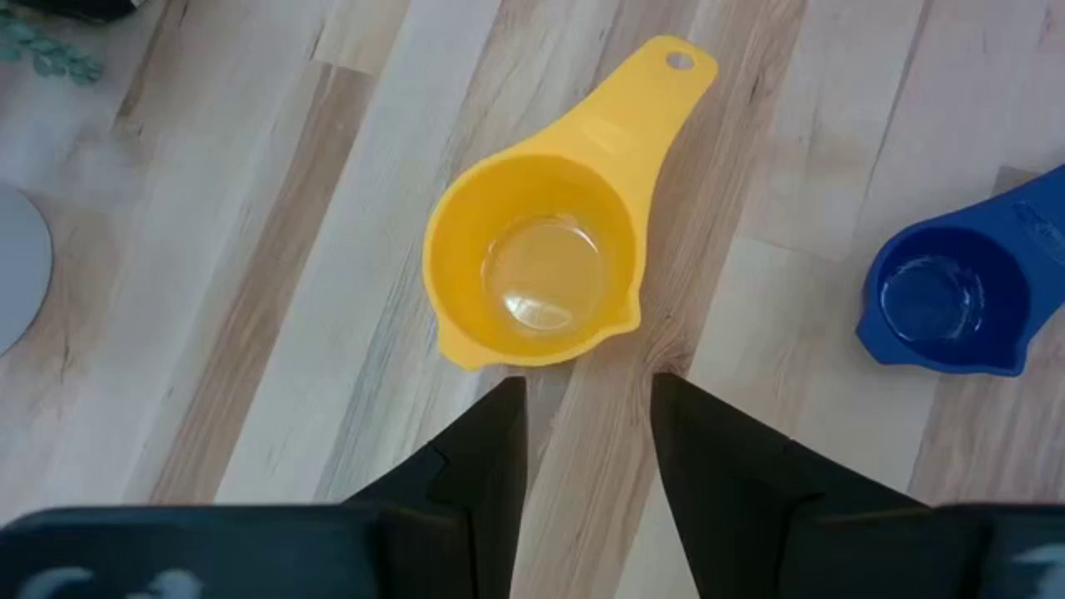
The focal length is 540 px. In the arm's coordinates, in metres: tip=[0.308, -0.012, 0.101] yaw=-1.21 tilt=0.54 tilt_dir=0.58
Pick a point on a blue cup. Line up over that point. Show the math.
Blue cup: pixel (967, 273)
Going straight down, the gripper lands at: (599, 400)
Offset right in the image ~ 0.137 m
Offset up in the image ~ 0.045 m
Image right, in the arm's axes = (cos(yaw), sin(yaw)) = (cos(-1.21), sin(-1.21)) = (0.353, -0.936)
Image up, in the arm's axes = (-sin(yaw), cos(yaw)) = (0.936, 0.353)
Move = offset right * image right + offset up * image up = 0.137 * (0.353, -0.936) + 0.045 * (0.936, 0.353) = (0.090, -0.112) m
Target = tip + move = (0.308, -0.012) + (0.090, -0.112) = (0.398, -0.124) m
Length of the move = sqrt(0.090**2 + (-0.112)**2) = 0.144 m
Already lined up (within 0.02 m)? 0.144 >= 0.02, so no
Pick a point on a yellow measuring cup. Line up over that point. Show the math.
Yellow measuring cup: pixel (534, 257)
Going straight down, the gripper lands at: (599, 400)
Offset right in the image ~ -0.025 m
Offset up in the image ~ 0.060 m
Image right, in the arm's axes = (cos(yaw), sin(yaw)) = (cos(-1.21), sin(-1.21)) = (0.353, -0.936)
Image up, in the arm's axes = (-sin(yaw), cos(yaw)) = (0.936, 0.353)
Move = offset right * image right + offset up * image up = -0.025 * (0.353, -0.936) + 0.060 * (0.936, 0.353) = (0.047, 0.045) m
Target = tip + move = (0.308, -0.012) + (0.047, 0.045) = (0.355, 0.033) m
Length of the move = sqrt(0.047**2 + 0.045**2) = 0.065 m
Already lined up (within 0.02 m)? 0.065 >= 0.02, so no
